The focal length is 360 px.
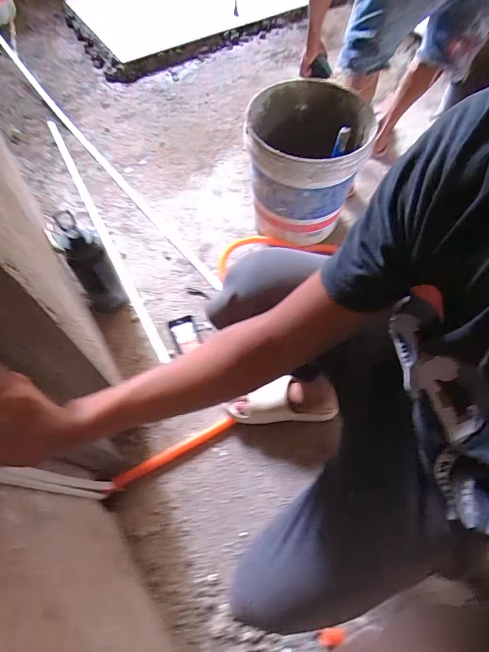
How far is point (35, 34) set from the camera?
1575 millimetres

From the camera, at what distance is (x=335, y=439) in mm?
795

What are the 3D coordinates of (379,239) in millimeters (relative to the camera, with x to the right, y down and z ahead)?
(111, -71, 293)

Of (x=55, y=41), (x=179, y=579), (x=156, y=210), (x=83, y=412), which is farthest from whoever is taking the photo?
(x=55, y=41)

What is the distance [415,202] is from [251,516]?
2.253 ft

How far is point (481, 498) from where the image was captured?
29.6 cm

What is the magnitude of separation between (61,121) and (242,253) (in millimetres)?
918

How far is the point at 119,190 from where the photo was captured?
1.15m

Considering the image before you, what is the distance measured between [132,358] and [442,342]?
29.22 inches

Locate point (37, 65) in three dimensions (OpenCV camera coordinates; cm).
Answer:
(-84.5, -106.5, 146.2)

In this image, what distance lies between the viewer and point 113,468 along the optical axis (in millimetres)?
737

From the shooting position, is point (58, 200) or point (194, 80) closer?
point (58, 200)

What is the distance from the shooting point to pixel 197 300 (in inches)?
37.90

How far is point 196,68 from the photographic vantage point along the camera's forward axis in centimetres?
142.5

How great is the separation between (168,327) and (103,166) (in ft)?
2.17

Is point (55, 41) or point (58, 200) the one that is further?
point (55, 41)

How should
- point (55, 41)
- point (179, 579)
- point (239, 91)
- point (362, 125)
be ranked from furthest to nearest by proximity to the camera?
point (55, 41)
point (239, 91)
point (362, 125)
point (179, 579)

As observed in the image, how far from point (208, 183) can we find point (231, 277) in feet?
2.68

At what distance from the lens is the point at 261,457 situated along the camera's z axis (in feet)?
2.59

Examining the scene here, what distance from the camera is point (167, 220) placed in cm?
110.2

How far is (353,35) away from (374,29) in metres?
0.05

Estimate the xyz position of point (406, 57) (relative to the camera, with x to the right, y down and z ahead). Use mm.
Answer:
(611, -1011, 1351)

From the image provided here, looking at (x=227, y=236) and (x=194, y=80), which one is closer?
(x=227, y=236)
